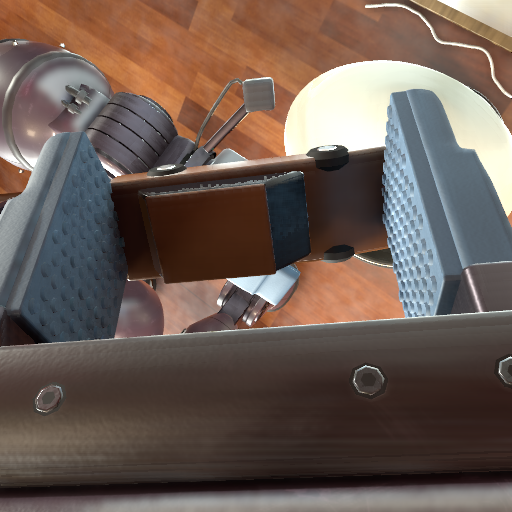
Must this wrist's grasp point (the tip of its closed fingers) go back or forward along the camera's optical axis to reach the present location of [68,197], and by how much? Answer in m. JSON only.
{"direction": "back", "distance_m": 0.021}

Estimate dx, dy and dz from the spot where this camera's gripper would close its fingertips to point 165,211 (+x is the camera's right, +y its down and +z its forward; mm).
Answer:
(-20, 11, -8)

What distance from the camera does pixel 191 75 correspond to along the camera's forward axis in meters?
1.116

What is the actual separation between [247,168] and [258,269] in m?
0.026

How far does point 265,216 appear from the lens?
0.120 meters

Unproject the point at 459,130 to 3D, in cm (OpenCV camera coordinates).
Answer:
(20.0, -12.4, 48.2)

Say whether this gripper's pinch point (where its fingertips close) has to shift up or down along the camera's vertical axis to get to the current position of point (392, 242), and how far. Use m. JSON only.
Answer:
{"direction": "down", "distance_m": 0.019}

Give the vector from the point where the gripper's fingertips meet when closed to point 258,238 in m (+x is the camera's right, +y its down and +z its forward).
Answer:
(0.004, 0.018, -0.007)

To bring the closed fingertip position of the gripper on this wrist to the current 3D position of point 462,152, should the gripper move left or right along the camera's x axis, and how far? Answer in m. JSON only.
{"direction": "right", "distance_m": 0.043}

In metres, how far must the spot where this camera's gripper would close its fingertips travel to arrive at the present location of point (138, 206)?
0.030

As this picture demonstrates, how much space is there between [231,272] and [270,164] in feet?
0.097

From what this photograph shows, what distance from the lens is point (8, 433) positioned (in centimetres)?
6.5

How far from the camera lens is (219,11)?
1.042 metres

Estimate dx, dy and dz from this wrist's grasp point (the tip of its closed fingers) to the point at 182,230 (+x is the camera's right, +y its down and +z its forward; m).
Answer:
(-0.016, 0.016, -0.006)

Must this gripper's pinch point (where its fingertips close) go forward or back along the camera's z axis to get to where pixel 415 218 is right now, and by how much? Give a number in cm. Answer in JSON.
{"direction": "back", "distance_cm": 3.5}

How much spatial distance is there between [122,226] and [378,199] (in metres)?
0.070

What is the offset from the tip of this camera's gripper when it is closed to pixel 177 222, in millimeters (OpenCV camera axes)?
(-17, 14, -7)

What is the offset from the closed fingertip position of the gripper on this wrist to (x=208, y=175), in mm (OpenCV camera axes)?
(-9, 1, -1)

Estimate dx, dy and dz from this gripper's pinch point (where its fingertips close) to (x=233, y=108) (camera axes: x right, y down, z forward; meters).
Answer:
(-0.047, -0.306, 0.962)

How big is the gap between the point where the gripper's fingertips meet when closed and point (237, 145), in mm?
1010
